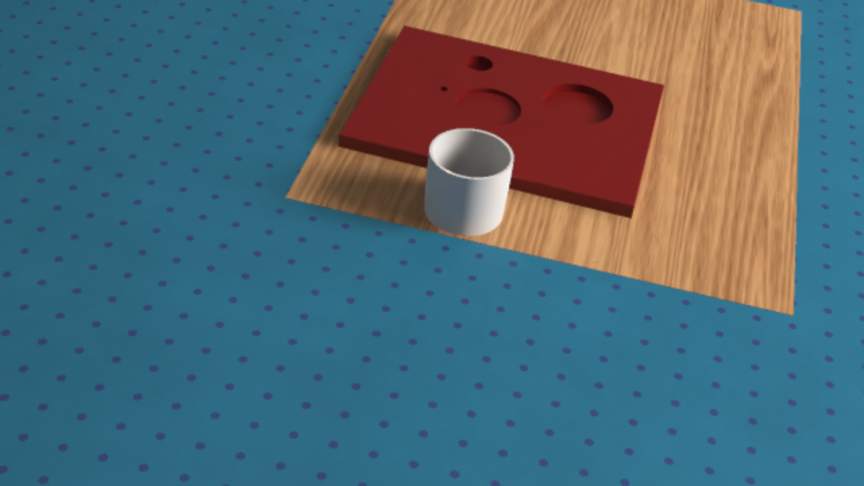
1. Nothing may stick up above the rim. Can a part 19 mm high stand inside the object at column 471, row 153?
yep
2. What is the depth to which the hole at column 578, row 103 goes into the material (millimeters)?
6
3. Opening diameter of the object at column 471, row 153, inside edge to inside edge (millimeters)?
46
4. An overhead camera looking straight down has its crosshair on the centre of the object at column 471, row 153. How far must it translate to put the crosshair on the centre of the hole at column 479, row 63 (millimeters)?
151
